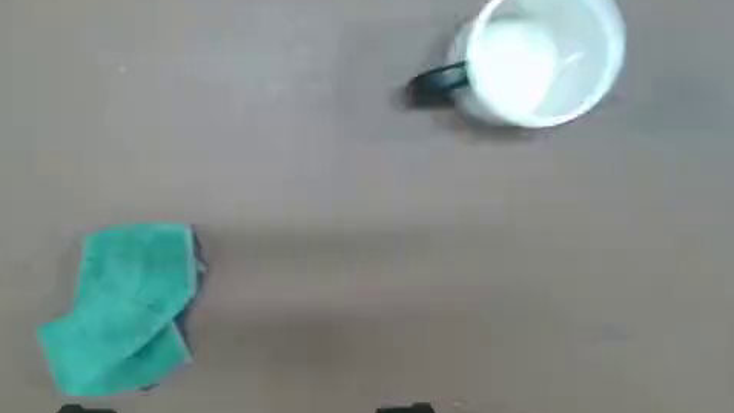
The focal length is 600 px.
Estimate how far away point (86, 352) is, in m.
0.45
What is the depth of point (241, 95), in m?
0.46
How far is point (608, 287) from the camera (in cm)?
48.1
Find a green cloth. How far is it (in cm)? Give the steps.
Location: (117, 343)
Edges: (108, 230), (132, 388)
Apparent size = sqrt((132 - 108)^2 + (388 - 230)^2) = 160 px
True size ≈ 12.8 cm
Depth = focal length * true size / apparent size = 600 * 12.8 / 160 = 48.0 cm
